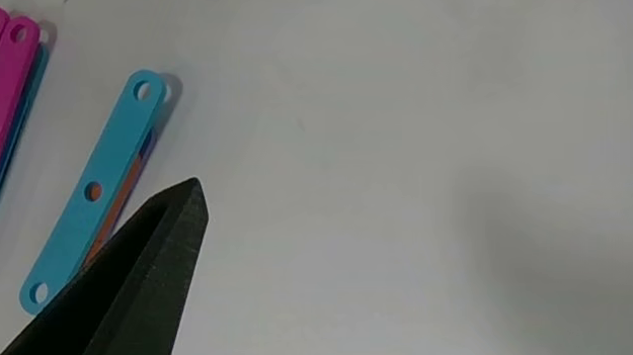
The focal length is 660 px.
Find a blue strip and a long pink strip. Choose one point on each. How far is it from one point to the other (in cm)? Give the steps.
Blue strip: at (134, 115), depth ≈ 29.2 cm
Long pink strip: at (17, 50), depth ≈ 31.6 cm
Difference across the image ≈ 7.6 cm
Depth difference = 31.6 - 29.2 = 2.4 cm
Total distance = √(difference across the image² + depth difference²) = √(7.6² + 2.4²) = 8.0 cm
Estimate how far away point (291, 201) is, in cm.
27.7
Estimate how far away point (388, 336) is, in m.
0.256
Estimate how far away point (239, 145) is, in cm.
28.9
